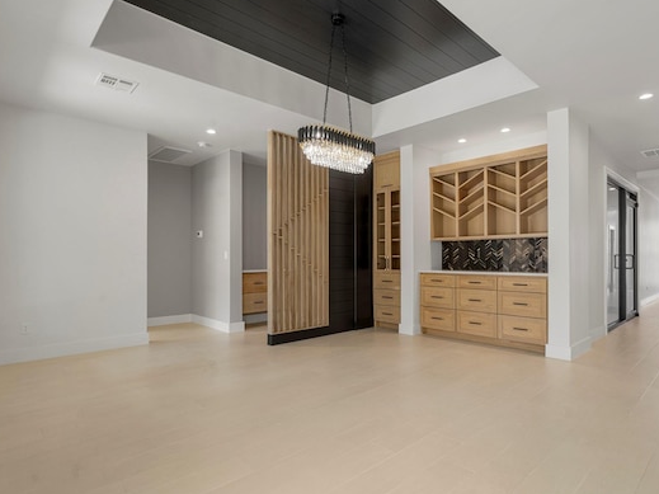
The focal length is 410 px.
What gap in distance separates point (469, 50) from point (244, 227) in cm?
484

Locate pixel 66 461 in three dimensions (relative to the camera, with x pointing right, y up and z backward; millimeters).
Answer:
(-1501, -1228, -2388)

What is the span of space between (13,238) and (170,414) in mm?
3105

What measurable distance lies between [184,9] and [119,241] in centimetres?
303

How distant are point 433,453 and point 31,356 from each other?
459 cm

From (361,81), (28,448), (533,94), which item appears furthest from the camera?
(361,81)

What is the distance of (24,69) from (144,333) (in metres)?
3.26

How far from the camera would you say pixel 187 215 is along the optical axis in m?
7.58

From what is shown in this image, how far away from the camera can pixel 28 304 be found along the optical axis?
15.5ft

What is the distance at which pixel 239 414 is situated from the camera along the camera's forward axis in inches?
120

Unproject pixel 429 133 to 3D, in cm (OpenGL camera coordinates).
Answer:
(136, 153, -555)

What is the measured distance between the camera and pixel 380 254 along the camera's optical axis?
6727 mm

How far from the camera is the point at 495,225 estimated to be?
5.87m

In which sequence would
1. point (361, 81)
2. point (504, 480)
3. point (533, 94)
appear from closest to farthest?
point (504, 480), point (533, 94), point (361, 81)

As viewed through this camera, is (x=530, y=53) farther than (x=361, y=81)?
No

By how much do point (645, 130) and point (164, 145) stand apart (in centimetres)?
658

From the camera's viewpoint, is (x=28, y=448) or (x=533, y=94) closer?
(x=28, y=448)

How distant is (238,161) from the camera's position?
261 inches

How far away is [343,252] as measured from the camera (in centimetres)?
644

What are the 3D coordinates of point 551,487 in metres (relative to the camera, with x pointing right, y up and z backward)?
(1.11, -1.20, -2.02)

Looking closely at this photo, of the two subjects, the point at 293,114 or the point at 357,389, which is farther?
the point at 293,114

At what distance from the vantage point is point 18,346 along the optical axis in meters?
4.65

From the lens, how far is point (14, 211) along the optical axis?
467 centimetres
